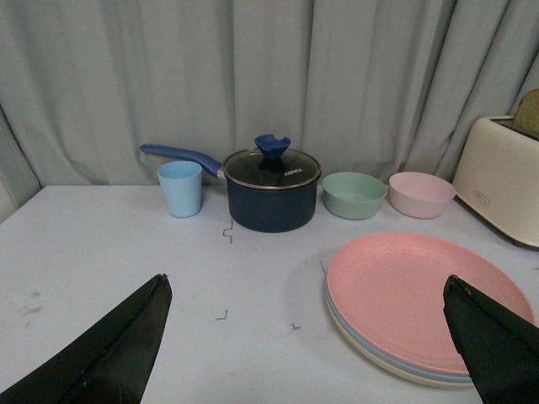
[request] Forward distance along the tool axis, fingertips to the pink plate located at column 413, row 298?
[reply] Approximately 23.4 cm.
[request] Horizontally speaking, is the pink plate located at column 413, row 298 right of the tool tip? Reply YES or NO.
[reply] YES.
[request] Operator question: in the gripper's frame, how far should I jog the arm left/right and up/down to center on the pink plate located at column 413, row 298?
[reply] 17.5 cm to the right, 24.5 cm down.
